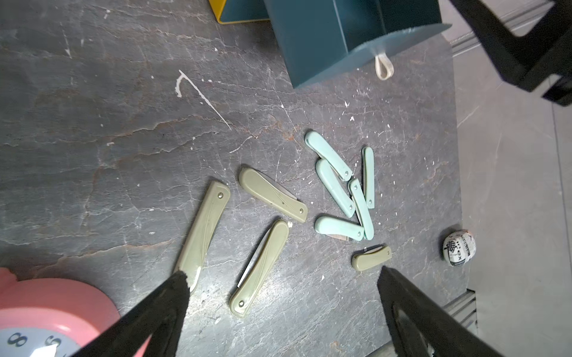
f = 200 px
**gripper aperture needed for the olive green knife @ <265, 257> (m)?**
Approximately 0.024m

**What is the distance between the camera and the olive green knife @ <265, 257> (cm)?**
Approximately 22.0cm

